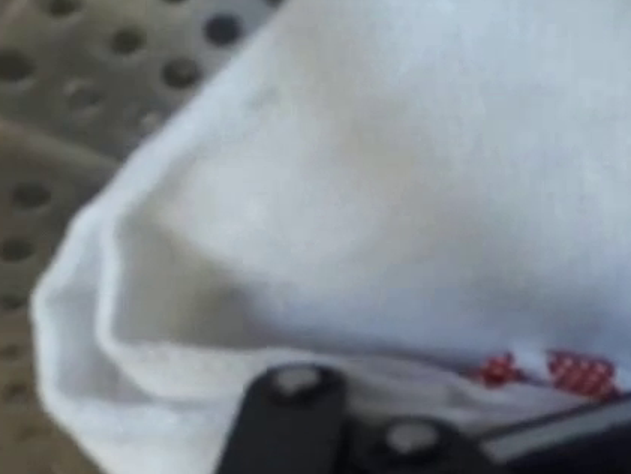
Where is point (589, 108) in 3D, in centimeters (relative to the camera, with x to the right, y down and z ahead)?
(3.2, -1.5, 12.6)

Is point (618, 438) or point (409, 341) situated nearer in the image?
point (618, 438)

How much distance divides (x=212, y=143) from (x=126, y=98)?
0.036 ft

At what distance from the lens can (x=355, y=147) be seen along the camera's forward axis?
0.440ft

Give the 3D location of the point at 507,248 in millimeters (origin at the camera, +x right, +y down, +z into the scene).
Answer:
(24, 1, 137)

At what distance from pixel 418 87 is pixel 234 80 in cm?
2.1

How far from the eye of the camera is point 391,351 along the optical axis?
14.5cm

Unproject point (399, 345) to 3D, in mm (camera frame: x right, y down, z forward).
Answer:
(11, 14, 145)

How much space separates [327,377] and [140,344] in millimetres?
25

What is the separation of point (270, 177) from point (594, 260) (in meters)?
0.04

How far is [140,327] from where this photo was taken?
0.14m

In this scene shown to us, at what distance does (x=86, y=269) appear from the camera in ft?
0.47

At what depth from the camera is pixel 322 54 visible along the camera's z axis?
130mm

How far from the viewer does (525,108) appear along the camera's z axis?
12.8 centimetres

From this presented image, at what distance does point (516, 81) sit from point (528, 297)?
1.13 inches

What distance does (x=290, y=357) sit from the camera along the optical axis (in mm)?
141

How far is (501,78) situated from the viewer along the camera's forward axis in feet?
0.42

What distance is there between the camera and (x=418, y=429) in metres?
0.12

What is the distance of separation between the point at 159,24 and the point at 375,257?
0.123 feet
